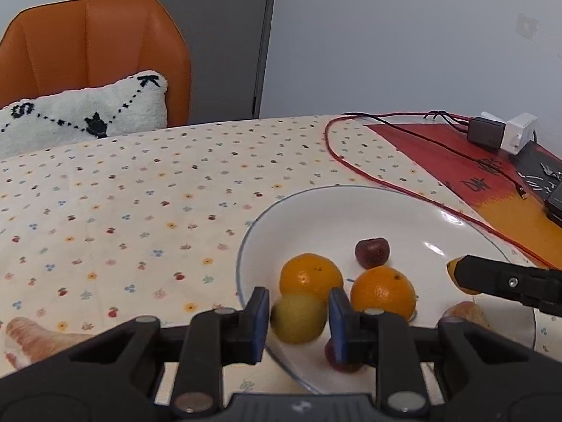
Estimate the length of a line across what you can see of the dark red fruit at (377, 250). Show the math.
Physical span ~ 2.7 cm
Endpoints: (356, 257), (390, 247)
Apparent span = sqrt((390 - 356)**2 + (257 - 247)**2) = 35 px
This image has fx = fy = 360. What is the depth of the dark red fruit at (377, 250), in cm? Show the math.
Depth = focal length * physical span / apparent span = 360 * 2.7 / 35 = 27.8 cm
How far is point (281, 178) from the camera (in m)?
0.376
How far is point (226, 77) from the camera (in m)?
1.828
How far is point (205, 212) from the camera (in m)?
0.312
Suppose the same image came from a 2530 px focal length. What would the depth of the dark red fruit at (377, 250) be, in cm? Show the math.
Depth = focal length * physical span / apparent span = 2530 * 2.7 / 35 = 195.2 cm
